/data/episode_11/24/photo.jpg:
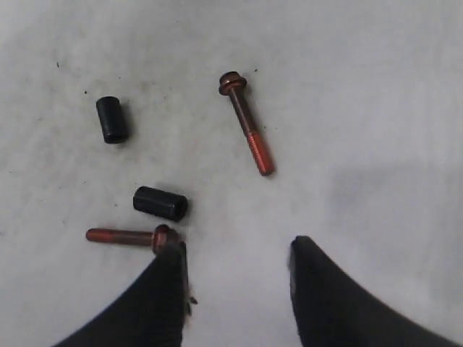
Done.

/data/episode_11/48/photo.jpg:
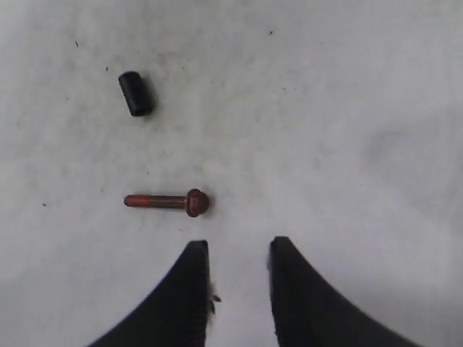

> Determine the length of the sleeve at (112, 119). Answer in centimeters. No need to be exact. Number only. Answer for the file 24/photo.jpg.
3
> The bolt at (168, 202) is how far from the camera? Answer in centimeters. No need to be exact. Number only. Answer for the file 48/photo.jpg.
25
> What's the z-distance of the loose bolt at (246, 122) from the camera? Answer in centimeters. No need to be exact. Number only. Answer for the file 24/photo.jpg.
22
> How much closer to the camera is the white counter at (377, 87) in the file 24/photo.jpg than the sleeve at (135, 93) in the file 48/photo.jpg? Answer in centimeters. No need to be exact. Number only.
6
